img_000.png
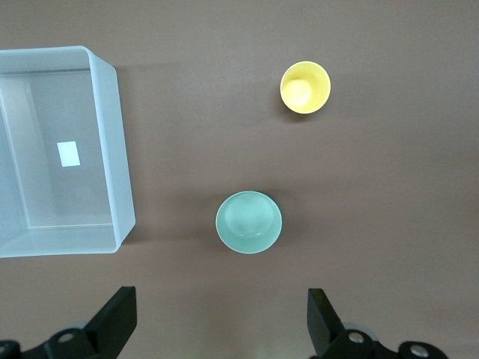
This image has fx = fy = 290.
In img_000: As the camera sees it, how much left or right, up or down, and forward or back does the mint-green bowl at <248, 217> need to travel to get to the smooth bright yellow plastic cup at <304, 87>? 9.9 cm right; 23.9 cm up; 6.0 cm back
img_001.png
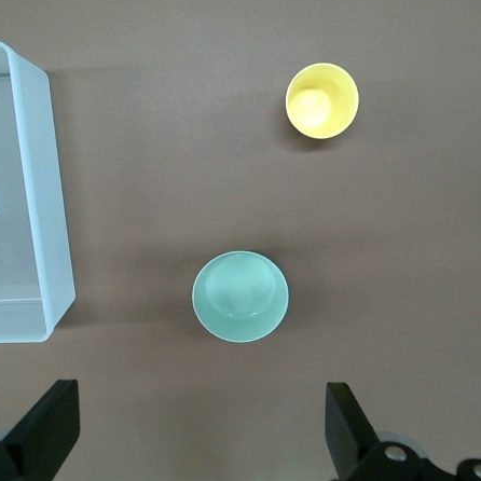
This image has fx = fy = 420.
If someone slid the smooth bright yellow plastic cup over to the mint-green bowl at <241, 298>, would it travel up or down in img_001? down
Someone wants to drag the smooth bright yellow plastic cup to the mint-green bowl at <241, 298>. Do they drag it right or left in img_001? left
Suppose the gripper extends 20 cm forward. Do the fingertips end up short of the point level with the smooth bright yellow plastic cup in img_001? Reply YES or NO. YES
